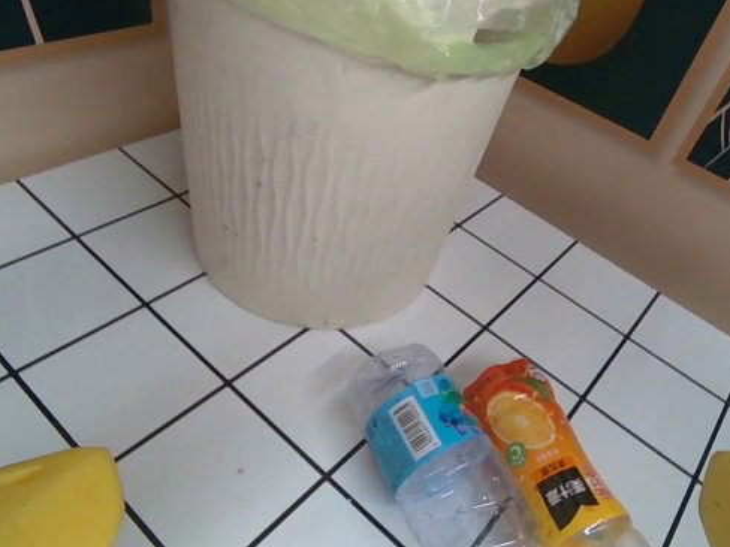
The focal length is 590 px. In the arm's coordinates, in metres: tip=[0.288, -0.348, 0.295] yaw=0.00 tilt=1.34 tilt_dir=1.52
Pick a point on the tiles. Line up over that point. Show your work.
Tiles: at (211, 477)
Spot straight below the gripper: below the image
Offset right in the image: about -0.065 m
Offset up in the image: about 0.150 m
Image right, in the arm's axes = (cos(yaw), sin(yaw)) = (cos(0.00), sin(0.00)) = (1.000, 0.000)
Image up, in the arm's axes = (-sin(yaw), cos(yaw)) = (0.000, 1.000)
Move = offset right * image right + offset up * image up = -0.065 * (1.000, 0.000) + 0.150 * (0.000, 1.000) = (-0.065, 0.150) m
New position = tip + move = (0.288, -0.348) + (-0.065, 0.150) = (0.223, -0.198) m
Length of the move = sqrt((-0.065)^2 + 0.150^2) = 0.163 m
Lined up before the move (within 0.02 m)? 0.163 >= 0.02, so no
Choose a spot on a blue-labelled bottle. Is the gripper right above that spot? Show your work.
Blue-labelled bottle: at (428, 477)
Spot straight below the gripper: below the image
Offset right in the image: about 0.063 m
Offset up in the image: about 0.137 m
Image right, in the arm's axes = (cos(yaw), sin(yaw)) = (cos(0.00), sin(0.00)) = (1.000, 0.000)
Image up, in the arm's axes = (-sin(yaw), cos(yaw)) = (0.000, 1.000)
Move = offset right * image right + offset up * image up = 0.063 * (1.000, 0.000) + 0.137 * (0.000, 1.000) = (0.063, 0.137) m
New position = tip + move = (0.288, -0.348) + (0.063, 0.137) = (0.351, -0.211) m
Length of the move = sqrt(0.063^2 + 0.137^2) = 0.151 m
Lined up (within 0.02 m)? 0.151 >= 0.02, so no
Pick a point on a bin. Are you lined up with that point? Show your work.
Bin: at (331, 171)
Spot straight below the gripper: below the image
Offset right in the image: about -0.023 m
Offset up in the image: about 0.265 m
Image right, in the arm's axes = (cos(yaw), sin(yaw)) = (cos(0.00), sin(0.00)) = (1.000, 0.000)
Image up, in the arm's axes = (-sin(yaw), cos(yaw)) = (0.000, 1.000)
Move = offset right * image right + offset up * image up = -0.023 * (1.000, 0.000) + 0.265 * (0.000, 1.000) = (-0.023, 0.265) m
New position = tip + move = (0.288, -0.348) + (-0.023, 0.265) = (0.265, -0.083) m
Length of the move = sqrt((-0.023)^2 + 0.265^2) = 0.266 m
Lined up (within 0.02 m)? 0.266 >= 0.02, so no
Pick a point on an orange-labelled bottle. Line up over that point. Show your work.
Orange-labelled bottle: at (548, 492)
Spot straight below the gripper: below the image
Offset right in the image: about 0.139 m
Offset up in the image: about 0.138 m
Image right, in the arm's axes = (cos(yaw), sin(yaw)) = (cos(0.00), sin(0.00)) = (1.000, 0.000)
Image up, in the arm's axes = (-sin(yaw), cos(yaw)) = (0.000, 1.000)
Move = offset right * image right + offset up * image up = 0.139 * (1.000, 0.000) + 0.138 * (0.000, 1.000) = (0.139, 0.138) m
New position = tip + move = (0.288, -0.348) + (0.139, 0.138) = (0.427, -0.210) m
Length of the move = sqrt(0.139^2 + 0.138^2) = 0.196 m
Lined up before the move (within 0.02 m)? 0.196 >= 0.02, so no
